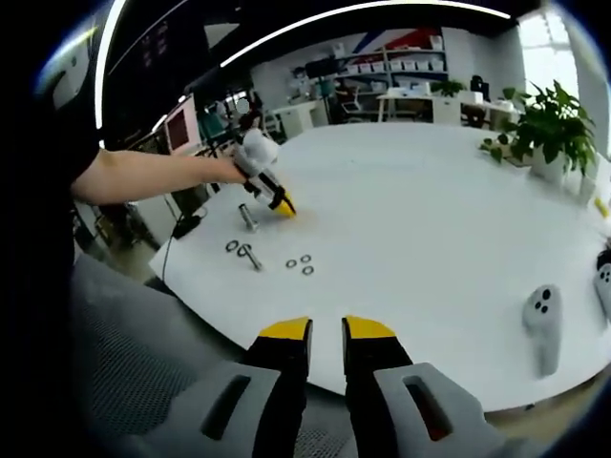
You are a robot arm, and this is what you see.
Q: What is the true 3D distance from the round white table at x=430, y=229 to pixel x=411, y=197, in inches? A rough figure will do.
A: 4 in
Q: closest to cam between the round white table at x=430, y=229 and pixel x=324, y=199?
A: The round white table at x=430, y=229
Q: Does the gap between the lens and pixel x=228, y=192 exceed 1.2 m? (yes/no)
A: No
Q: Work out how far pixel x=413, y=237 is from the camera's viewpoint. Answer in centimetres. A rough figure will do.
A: 33 cm
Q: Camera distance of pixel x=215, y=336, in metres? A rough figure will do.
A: 0.26 m
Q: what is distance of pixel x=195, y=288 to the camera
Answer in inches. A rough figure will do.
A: 14 in
